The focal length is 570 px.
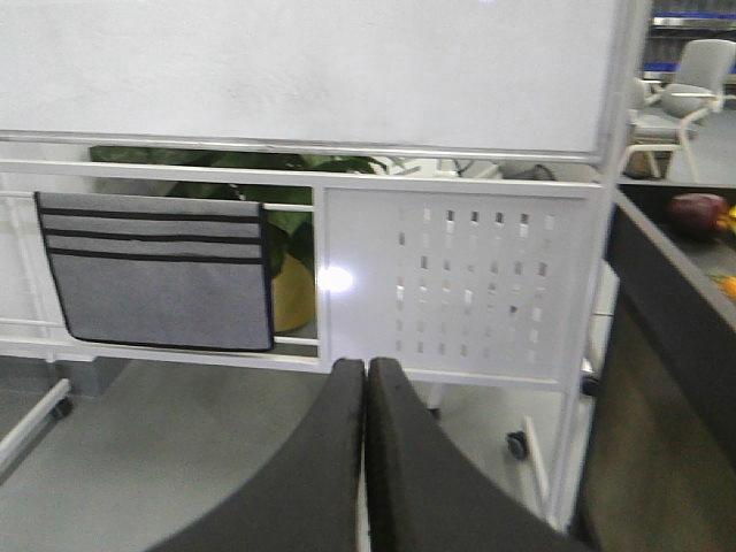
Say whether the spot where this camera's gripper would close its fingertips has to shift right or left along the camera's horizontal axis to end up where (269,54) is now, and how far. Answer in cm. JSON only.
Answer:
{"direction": "left", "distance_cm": 14.6}

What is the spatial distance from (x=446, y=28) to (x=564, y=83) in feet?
0.62

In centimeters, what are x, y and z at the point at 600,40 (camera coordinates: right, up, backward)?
(33.1, 30.8, -81.3)

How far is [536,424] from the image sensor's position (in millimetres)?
1534

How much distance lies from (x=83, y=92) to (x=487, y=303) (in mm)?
746

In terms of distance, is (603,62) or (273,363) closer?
(603,62)

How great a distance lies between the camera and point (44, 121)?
3.097 feet

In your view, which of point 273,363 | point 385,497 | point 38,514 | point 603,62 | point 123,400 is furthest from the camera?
point 123,400

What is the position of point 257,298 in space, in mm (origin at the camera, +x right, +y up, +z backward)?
(-196, -73, -1019)

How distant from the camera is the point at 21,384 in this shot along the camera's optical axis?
1664 millimetres

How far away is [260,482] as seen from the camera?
73 millimetres

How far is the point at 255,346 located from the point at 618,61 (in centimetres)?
76.2

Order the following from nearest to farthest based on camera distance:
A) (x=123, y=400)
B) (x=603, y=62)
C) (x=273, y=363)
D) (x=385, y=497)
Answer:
1. (x=385, y=497)
2. (x=603, y=62)
3. (x=273, y=363)
4. (x=123, y=400)

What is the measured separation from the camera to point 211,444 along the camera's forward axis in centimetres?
145.8

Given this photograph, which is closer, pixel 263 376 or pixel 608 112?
pixel 608 112

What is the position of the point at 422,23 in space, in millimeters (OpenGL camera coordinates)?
(81, 339, -828)

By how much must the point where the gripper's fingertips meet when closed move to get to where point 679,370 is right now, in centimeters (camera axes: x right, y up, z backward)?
(37.2, -10.5, -56.4)

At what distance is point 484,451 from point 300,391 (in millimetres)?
546

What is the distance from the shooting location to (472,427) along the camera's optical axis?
152.2 cm

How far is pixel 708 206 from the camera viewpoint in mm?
901

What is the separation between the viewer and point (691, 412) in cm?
72.0

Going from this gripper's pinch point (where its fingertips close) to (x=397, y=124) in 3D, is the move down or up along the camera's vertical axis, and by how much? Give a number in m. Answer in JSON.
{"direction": "up", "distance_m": 0.237}

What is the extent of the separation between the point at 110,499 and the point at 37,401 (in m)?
0.48

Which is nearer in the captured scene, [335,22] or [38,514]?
[335,22]

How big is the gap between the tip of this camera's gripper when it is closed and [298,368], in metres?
0.98

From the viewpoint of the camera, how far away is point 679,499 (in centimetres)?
74.7
